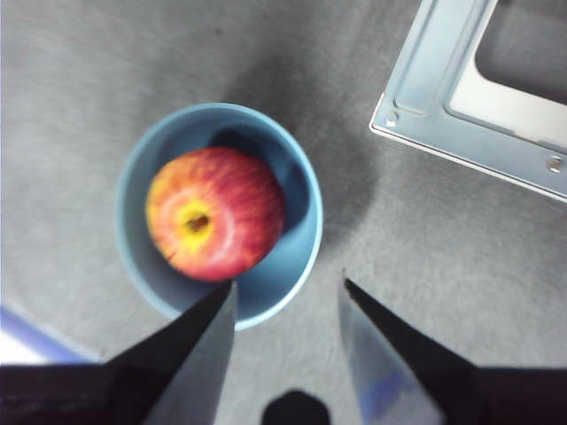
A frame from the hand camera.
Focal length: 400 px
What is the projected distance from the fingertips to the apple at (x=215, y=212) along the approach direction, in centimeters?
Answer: Close to 7.2 cm.
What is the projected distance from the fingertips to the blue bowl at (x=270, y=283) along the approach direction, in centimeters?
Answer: Close to 8.8 cm.
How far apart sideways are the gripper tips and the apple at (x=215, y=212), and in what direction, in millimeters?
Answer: My estimate is 38 mm left.
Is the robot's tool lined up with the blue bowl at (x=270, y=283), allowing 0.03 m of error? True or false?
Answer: False
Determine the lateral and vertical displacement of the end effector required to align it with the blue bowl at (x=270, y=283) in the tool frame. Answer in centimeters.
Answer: Move 1.1 cm left and 5.3 cm down.
